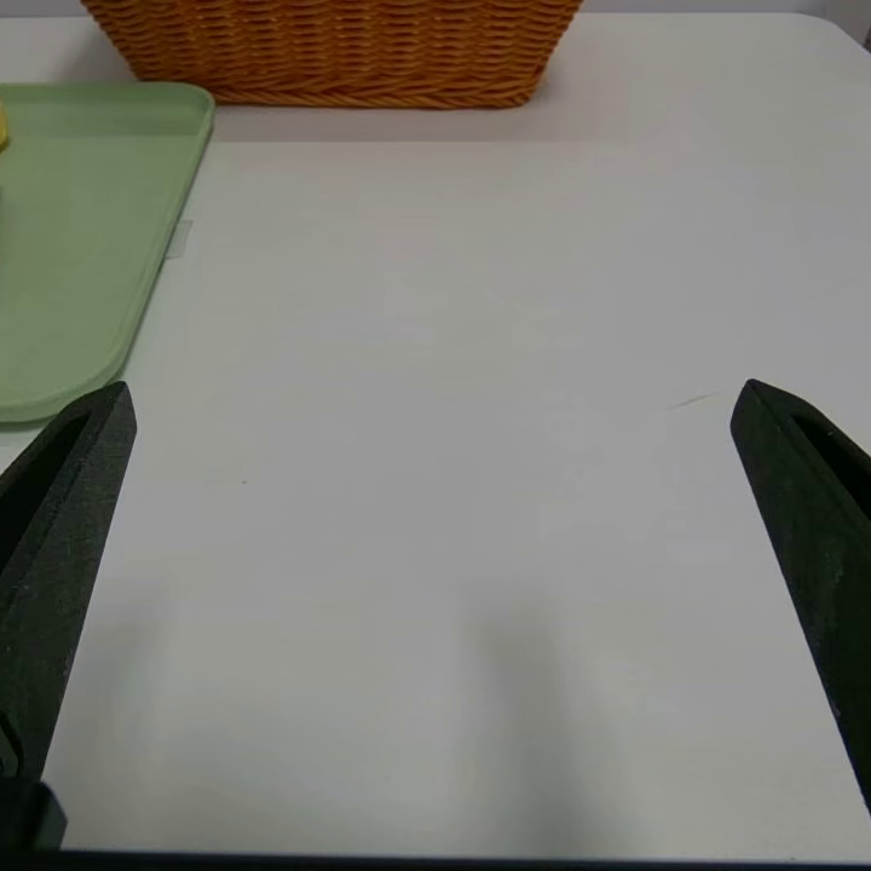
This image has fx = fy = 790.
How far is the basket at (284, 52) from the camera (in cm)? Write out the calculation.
Physical size ≈ 22.9 cm
Opposite edges: (121, 54), (551, 54)
Size in the image = 551 − 121 = 430 px
Depth = focal length × physical size / size in the image = 790 × 22.9 / 430 = 42.1 cm
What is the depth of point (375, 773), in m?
0.178
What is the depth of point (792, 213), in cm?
35.0
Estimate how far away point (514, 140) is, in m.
0.406
